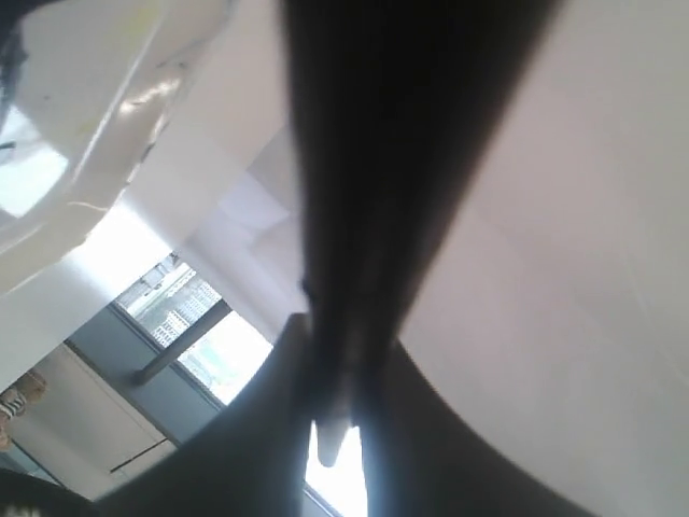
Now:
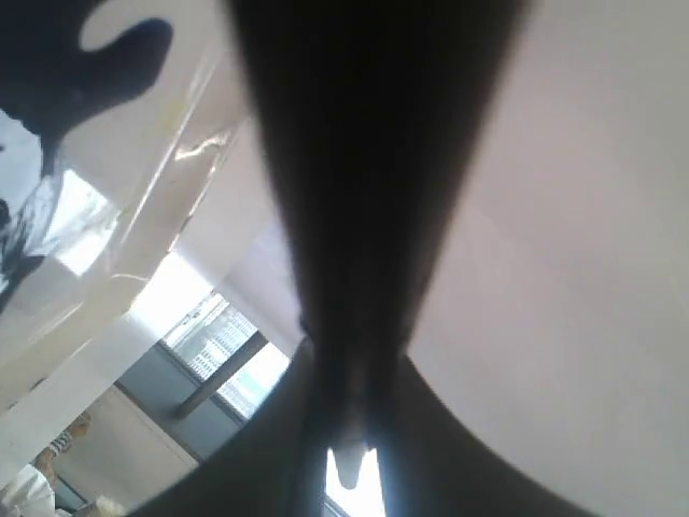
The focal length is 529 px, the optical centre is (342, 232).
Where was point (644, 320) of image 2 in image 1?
[621, 306]
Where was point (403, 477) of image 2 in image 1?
on the gripper
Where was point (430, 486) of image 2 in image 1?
on the gripper
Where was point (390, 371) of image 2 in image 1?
on the gripper
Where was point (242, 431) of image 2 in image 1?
on the gripper
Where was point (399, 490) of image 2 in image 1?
on the gripper
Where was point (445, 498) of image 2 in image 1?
on the gripper
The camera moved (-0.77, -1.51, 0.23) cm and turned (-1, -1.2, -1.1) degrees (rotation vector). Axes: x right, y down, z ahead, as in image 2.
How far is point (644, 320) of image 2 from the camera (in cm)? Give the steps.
Match in image 1: (621, 306)
Lens distortion: small
Without the rotation = (621, 306) rotated by (1, 1.2, 1.1) degrees = (633, 303)
Parallax in y = 303 - 320 = -17 px
Pixels from centre = 303 - 232 = 71 px
Depth = (focal length * move down - pixels from centre * move ahead) / parallax = (529 * (-1.51) - 71 * 0.23) / (-17) = (-798.79 - 16.33) / (-17) = -815.12 / (-17) = 47.9 cm
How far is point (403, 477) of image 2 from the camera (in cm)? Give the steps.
Match in image 1: it moves with the camera, so can't triangulate
Depth: about 6.3 cm
